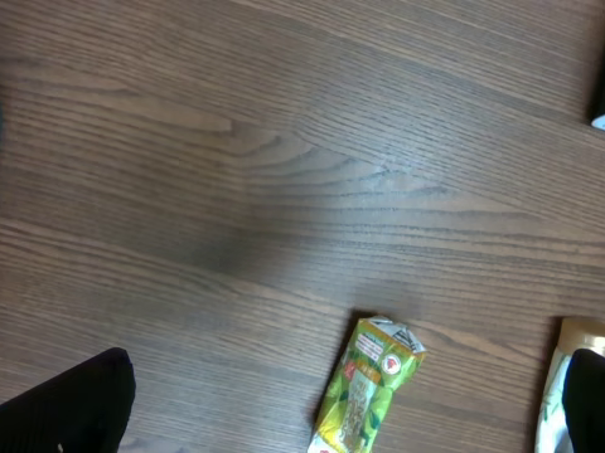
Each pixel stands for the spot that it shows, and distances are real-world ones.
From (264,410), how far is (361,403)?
3.69 inches

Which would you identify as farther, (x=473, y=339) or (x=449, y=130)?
(x=473, y=339)

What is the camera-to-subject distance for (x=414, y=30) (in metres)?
0.330

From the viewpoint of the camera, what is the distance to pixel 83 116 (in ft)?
1.081

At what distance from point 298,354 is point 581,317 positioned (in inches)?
10.85

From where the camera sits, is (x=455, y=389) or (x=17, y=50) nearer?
(x=17, y=50)

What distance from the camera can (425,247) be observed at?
0.354m

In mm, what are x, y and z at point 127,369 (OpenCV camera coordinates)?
(-39, 32, 95)

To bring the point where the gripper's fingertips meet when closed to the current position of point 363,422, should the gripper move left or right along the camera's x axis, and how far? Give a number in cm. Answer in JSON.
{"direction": "right", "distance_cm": 4.1}

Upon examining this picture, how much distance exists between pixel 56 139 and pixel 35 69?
52mm

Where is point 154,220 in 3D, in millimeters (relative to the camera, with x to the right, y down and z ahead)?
(-118, -5, 342)

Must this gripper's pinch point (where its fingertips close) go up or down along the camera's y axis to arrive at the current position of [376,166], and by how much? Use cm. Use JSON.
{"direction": "up", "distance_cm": 8.5}

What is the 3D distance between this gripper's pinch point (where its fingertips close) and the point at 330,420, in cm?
28.7

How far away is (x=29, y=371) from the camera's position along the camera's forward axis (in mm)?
354

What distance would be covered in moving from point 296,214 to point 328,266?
0.171 ft

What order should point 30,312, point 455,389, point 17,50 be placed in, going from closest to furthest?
point 17,50
point 30,312
point 455,389

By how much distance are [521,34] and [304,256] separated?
0.875ft

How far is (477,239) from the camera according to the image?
1.165ft

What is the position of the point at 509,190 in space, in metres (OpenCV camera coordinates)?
(0.186, -0.032, 0.351)

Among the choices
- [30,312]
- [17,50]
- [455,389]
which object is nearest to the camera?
[17,50]

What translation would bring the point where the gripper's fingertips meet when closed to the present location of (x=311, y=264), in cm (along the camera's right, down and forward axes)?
(0.0, -0.1, 25.7)

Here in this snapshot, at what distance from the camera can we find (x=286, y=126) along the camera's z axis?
33.6 cm

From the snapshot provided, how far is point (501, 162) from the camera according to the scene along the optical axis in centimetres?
34.7

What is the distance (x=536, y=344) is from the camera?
1.218 feet

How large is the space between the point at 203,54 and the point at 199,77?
0.058 feet

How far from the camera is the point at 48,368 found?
0.355m
